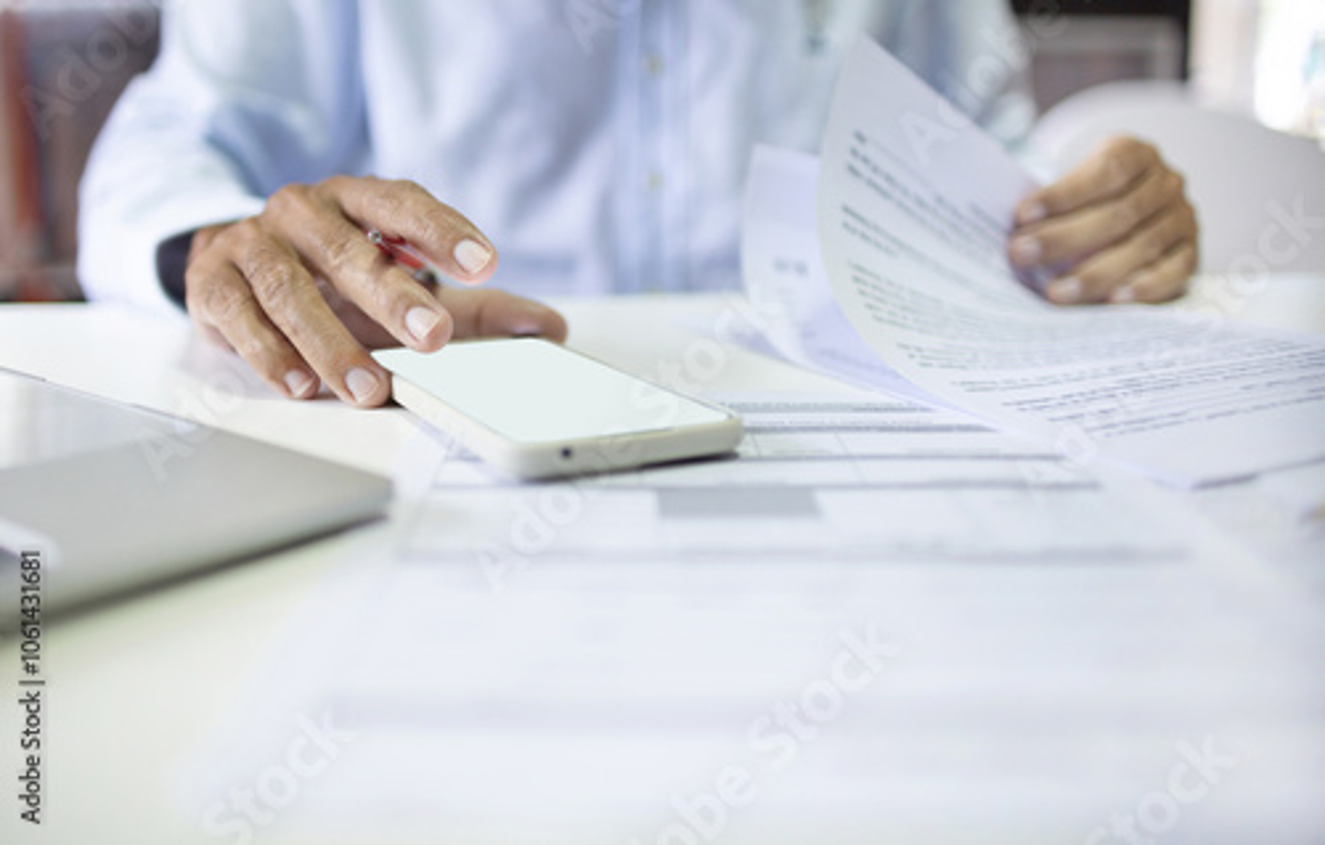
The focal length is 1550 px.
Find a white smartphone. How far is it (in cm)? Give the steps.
Location: (555, 409)
Opposite edges: (374, 356), (738, 443)
Span in pixels = √((738 - 374)² + (443 - 356)²) = 374 px
Real span ≈ 12.3 cm
Depth = focal length · real span / span in pixels = 1550 · 12.3 / 374 = 51.0 cm
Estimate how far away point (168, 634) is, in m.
0.397
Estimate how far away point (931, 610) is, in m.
0.407
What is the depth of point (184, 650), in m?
0.392
